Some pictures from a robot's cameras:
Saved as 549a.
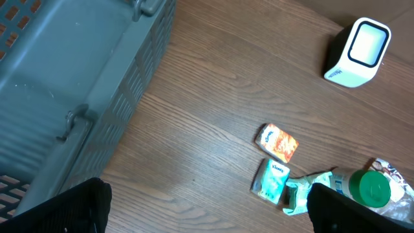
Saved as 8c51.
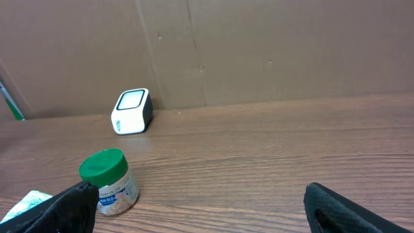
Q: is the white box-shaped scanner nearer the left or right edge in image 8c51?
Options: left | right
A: left
